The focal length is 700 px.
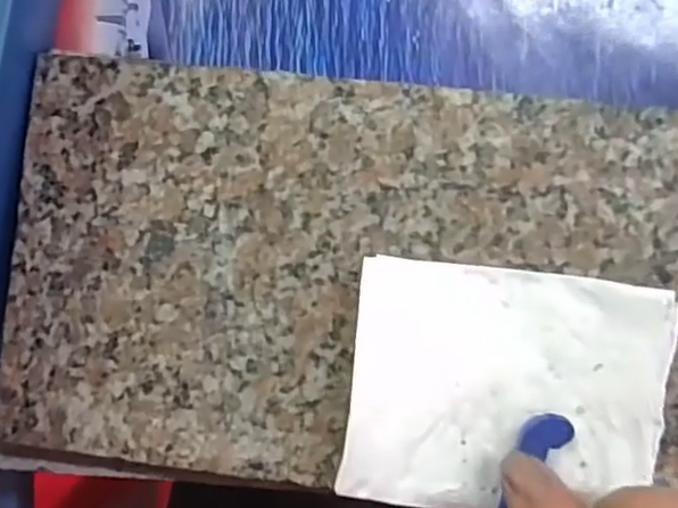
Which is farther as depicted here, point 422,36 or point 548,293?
point 422,36

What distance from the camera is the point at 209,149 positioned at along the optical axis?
226 millimetres

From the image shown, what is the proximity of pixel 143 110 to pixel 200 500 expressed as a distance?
249 mm

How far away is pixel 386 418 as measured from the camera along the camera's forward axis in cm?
22.5

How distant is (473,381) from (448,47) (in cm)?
11.4

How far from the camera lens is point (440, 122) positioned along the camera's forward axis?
22.8 centimetres

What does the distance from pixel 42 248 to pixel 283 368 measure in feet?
0.30

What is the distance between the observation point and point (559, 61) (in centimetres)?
25.1

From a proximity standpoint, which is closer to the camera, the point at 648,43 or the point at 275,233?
the point at 275,233

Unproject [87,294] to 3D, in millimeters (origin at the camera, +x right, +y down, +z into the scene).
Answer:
(-84, 14, 228)

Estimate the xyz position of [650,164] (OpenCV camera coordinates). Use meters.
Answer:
(0.095, -0.029, 0.231)

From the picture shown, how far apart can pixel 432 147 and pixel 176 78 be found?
0.09 metres

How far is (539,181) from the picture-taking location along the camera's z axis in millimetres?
230

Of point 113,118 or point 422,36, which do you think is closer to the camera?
point 113,118

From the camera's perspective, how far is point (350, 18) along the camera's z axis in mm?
249

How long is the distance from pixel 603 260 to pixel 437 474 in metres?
0.08

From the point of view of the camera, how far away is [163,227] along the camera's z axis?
0.23 m

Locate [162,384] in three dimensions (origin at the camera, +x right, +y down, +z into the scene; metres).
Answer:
(-0.059, 0.043, 0.230)

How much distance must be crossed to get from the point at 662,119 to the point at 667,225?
0.107 feet

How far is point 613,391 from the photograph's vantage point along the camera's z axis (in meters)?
0.23

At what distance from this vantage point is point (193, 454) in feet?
0.76
